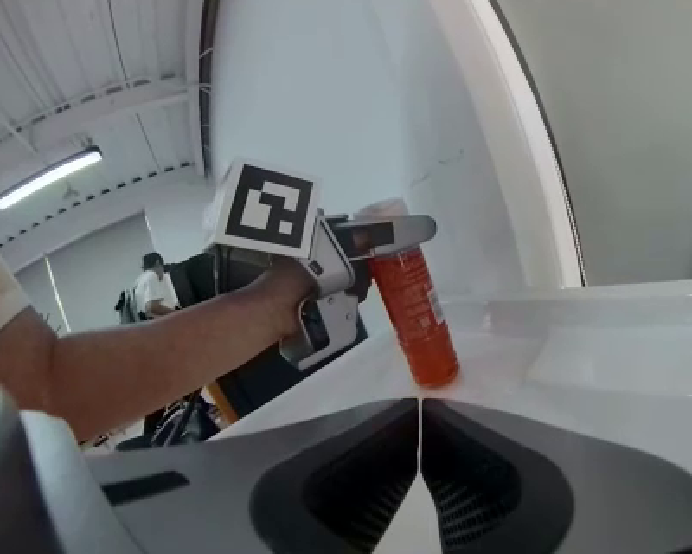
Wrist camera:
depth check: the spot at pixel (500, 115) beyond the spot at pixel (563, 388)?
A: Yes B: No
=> A
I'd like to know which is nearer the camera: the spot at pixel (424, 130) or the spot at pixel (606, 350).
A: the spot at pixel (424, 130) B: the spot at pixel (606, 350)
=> B
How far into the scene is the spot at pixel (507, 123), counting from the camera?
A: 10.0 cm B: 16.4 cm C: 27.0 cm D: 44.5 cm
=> C
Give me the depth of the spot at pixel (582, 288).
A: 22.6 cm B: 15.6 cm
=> A
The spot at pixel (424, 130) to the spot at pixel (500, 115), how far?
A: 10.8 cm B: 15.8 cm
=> A
